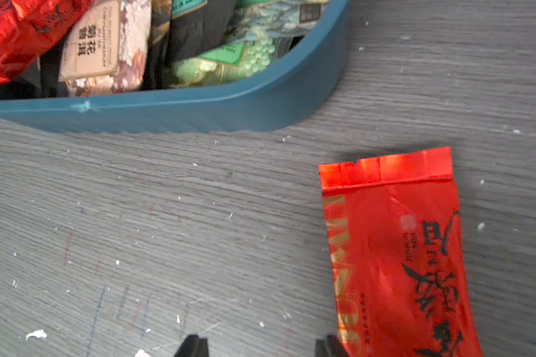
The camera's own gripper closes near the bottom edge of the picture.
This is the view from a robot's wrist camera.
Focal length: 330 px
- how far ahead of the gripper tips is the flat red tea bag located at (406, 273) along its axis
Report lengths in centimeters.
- 3.6cm.
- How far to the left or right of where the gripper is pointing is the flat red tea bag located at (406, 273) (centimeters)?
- 5.3cm right.
